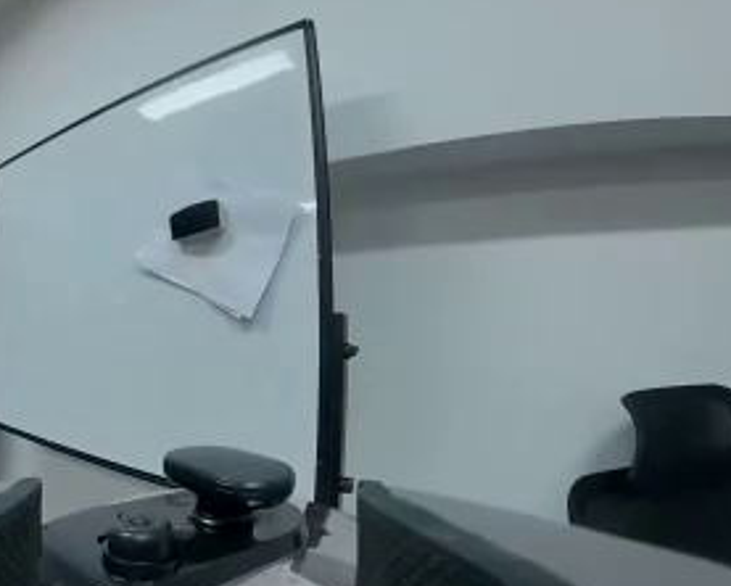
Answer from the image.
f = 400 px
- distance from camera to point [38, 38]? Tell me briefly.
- Looks like 1228 millimetres.
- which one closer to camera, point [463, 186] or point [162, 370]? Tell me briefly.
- Point [162, 370] is nearer the lens.
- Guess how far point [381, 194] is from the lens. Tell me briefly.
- It's roughly 925 millimetres from the lens.
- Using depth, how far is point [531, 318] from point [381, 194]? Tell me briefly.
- Best guess: 404 millimetres.
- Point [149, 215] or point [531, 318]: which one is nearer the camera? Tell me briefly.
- Point [149, 215] sits closer.
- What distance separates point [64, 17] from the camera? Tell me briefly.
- Somewhere near 1193 millimetres.
